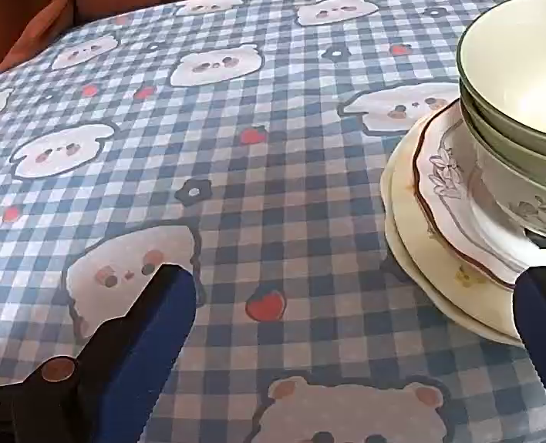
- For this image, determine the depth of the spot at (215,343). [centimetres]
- 25.9 centimetres, roughly.
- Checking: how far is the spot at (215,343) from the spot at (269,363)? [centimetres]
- They're about 3.3 centimetres apart.
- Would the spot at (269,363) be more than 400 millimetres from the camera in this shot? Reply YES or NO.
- NO
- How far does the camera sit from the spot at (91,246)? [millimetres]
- Approximately 327 millimetres.
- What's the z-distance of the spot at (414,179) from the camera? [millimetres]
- Around 244 millimetres.
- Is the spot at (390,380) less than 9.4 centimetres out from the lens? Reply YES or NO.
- NO
